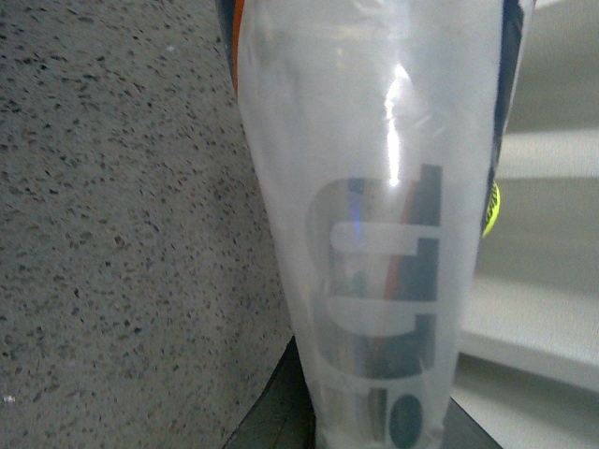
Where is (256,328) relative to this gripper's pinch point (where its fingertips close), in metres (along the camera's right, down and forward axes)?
(-0.030, 0.028, 0.088)

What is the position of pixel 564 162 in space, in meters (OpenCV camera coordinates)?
(0.225, -0.057, 0.313)

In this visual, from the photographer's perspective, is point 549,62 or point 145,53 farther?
point 549,62

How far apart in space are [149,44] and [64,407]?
13.1 cm

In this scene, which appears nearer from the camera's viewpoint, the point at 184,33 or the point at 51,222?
the point at 51,222

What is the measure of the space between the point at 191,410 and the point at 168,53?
0.148m

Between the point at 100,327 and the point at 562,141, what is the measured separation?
36.5 cm

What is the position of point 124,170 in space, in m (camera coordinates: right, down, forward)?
(-0.063, -0.021, 0.133)

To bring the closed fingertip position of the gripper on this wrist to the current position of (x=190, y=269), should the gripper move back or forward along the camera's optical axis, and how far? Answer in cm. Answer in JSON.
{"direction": "forward", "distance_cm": 5.6}

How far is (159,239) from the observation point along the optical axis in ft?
0.475

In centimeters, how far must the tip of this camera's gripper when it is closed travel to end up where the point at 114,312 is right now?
8.2

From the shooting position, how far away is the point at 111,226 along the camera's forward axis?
0.429 ft

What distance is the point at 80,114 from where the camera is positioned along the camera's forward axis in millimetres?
121

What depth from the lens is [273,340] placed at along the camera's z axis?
0.648 feet

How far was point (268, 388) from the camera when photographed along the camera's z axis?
67 mm

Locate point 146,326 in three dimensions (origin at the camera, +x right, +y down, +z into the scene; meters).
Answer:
(-0.059, 0.038, 0.143)

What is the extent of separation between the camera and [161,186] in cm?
14.4

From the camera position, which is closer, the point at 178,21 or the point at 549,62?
the point at 178,21

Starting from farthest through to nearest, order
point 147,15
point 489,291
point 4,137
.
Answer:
1. point 489,291
2. point 147,15
3. point 4,137

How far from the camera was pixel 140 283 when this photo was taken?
0.461 ft

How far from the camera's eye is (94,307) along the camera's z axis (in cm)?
12.8

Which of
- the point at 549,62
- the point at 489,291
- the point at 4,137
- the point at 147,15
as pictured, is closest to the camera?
the point at 4,137

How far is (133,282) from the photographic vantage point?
0.138 meters

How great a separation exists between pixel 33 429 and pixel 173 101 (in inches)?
4.83

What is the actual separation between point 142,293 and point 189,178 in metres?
0.049

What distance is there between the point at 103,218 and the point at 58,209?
0.014 meters

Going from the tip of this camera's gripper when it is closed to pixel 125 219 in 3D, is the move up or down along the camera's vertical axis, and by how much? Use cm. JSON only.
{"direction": "up", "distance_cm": 2.6}
